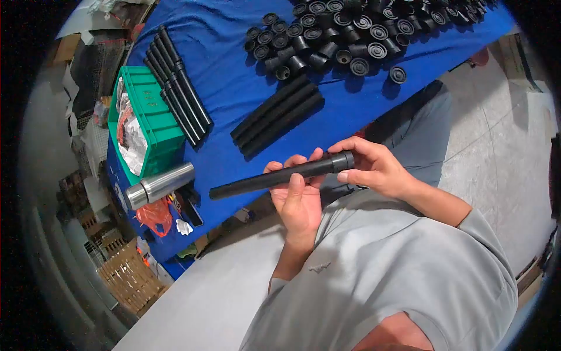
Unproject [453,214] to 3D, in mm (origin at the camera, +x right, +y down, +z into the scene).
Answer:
(328, 72, 240)

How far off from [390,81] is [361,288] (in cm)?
35.4

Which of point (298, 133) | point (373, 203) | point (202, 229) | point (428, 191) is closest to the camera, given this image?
point (428, 191)

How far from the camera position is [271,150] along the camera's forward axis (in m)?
0.405

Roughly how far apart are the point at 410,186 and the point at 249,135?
34.4 cm

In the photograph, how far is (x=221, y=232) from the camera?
4.515ft

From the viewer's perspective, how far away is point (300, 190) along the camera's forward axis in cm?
26.6

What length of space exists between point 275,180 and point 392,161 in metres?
0.187

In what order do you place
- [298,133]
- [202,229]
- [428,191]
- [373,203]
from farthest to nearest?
[202,229]
[298,133]
[373,203]
[428,191]

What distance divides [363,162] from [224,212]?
48.3 centimetres

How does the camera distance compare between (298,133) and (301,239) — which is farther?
(298,133)

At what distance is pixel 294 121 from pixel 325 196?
22.3 centimetres

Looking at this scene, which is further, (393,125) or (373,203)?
(393,125)

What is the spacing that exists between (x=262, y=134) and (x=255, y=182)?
14.1 centimetres

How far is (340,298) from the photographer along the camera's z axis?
0.608 ft

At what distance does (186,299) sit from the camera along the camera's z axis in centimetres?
62.1

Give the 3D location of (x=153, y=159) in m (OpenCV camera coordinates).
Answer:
(-0.389, -0.053, 0.397)

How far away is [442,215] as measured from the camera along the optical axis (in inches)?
9.65

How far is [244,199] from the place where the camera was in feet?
1.844

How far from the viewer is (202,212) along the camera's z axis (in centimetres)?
57.1

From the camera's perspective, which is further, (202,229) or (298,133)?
(202,229)

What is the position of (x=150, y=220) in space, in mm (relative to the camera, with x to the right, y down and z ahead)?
(-554, 167, 534)

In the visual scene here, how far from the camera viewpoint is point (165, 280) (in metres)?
1.139
